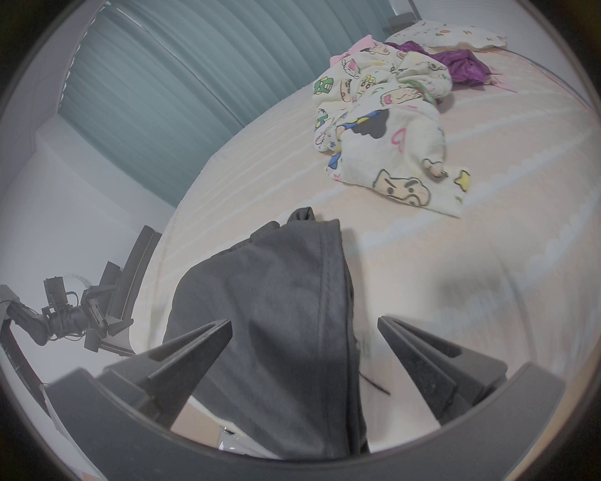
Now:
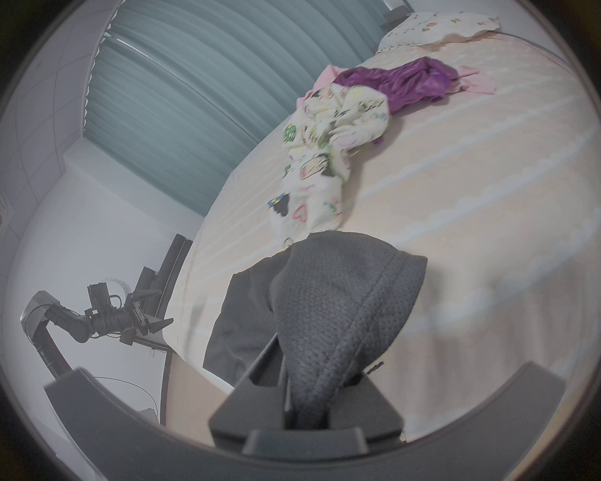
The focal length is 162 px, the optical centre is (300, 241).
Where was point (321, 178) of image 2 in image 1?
[425, 103]
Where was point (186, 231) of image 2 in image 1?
[155, 224]
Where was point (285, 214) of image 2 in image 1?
[381, 136]
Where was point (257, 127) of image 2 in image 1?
[245, 113]
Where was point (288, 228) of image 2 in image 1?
[383, 156]
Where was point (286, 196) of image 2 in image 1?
[384, 112]
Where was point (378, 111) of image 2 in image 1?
[445, 74]
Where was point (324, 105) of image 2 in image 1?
[378, 59]
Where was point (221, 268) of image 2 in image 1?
[215, 247]
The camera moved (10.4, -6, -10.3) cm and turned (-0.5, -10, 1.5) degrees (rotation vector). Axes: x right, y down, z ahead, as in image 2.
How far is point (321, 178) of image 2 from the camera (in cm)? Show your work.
In image 1: (425, 103)
Lens distortion: too large to triangulate
Depth ≈ 17.8 cm
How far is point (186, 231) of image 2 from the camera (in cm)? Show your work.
In image 1: (155, 224)
Lens distortion: too large to triangulate
Depth ≈ 216.0 cm
